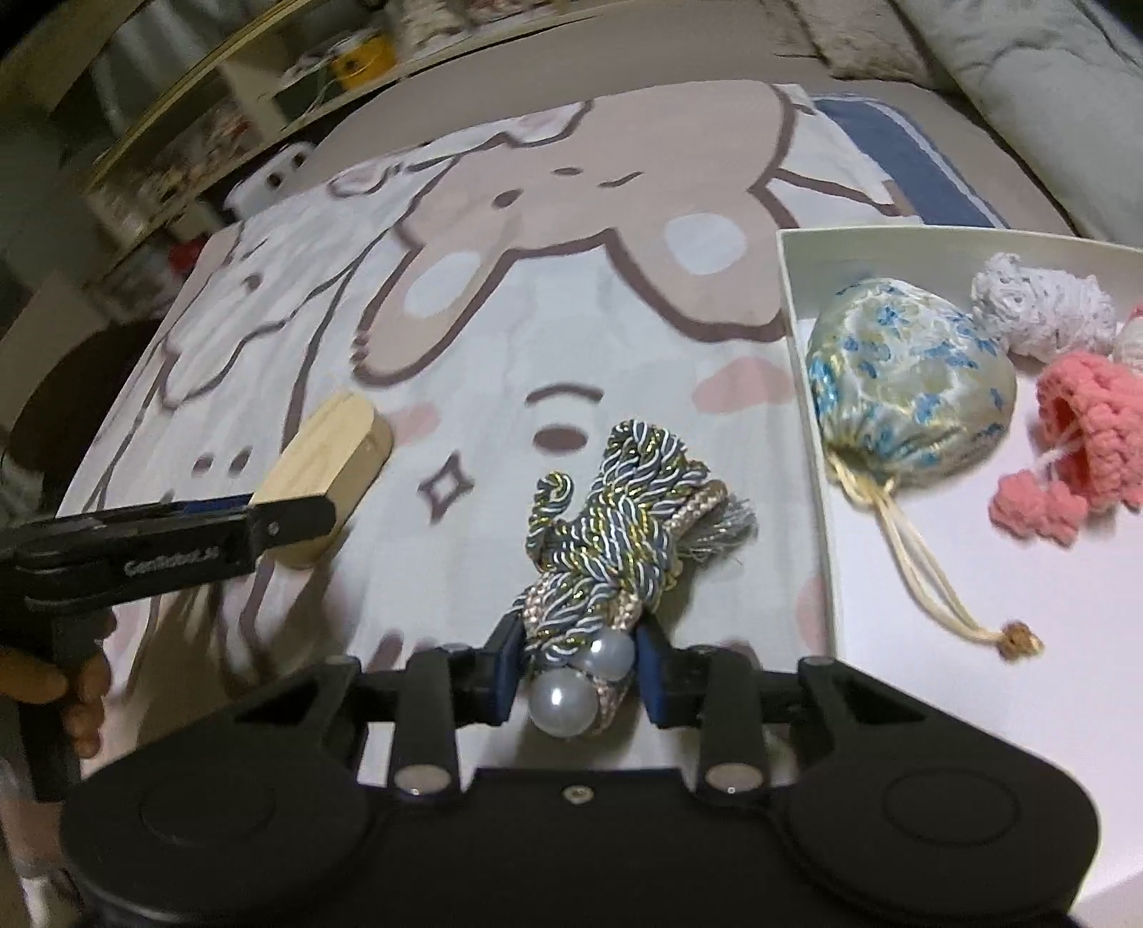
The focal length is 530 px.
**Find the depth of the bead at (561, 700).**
116mm

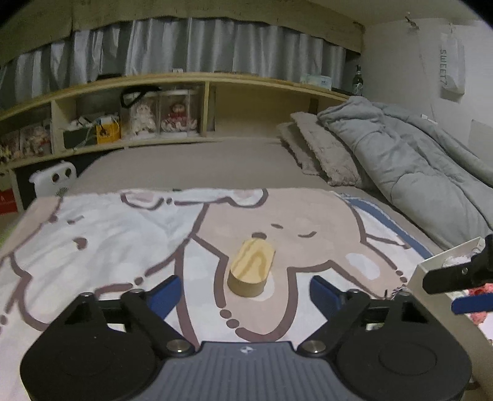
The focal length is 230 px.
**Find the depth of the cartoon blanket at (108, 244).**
291mm

